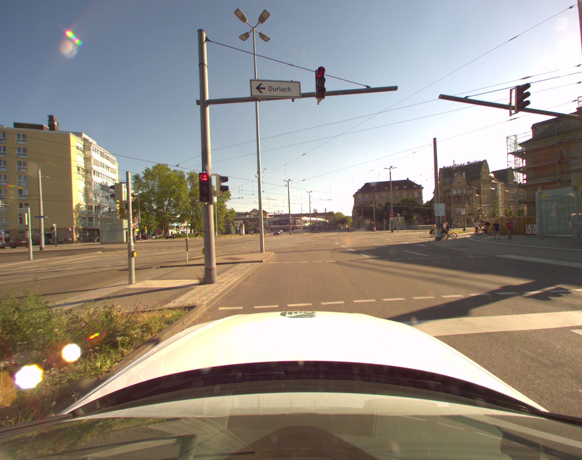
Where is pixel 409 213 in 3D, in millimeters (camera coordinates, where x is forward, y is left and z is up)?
(79483, -41865, 5566)

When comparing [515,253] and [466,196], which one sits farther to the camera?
[466,196]

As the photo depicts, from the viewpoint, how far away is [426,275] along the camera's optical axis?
7.14m

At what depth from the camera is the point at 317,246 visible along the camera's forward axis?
62.8 feet

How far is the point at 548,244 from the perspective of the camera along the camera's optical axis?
13947 millimetres

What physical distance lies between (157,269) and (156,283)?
3179mm

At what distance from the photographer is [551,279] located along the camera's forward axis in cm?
623

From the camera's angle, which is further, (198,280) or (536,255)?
(536,255)

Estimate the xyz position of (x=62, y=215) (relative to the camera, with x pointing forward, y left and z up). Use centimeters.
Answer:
(4469, 4771, 278)

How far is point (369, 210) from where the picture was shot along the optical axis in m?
77.4

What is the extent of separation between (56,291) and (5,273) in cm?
718

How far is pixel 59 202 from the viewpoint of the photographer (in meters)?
44.5

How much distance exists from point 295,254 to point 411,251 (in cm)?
759

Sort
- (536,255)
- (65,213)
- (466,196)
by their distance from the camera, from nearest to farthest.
(536,255) → (65,213) → (466,196)

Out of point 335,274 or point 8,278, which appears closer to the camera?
point 335,274

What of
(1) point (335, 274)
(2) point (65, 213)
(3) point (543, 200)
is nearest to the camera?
(1) point (335, 274)

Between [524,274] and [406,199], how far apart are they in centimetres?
7930

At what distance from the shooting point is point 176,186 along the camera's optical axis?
5328cm

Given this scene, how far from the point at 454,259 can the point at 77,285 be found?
49.3 ft

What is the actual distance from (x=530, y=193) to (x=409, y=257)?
27.8 meters

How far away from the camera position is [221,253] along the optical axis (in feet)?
48.7

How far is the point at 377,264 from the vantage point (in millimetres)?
9382

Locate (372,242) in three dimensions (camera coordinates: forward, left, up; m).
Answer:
(21.79, -7.75, -1.38)
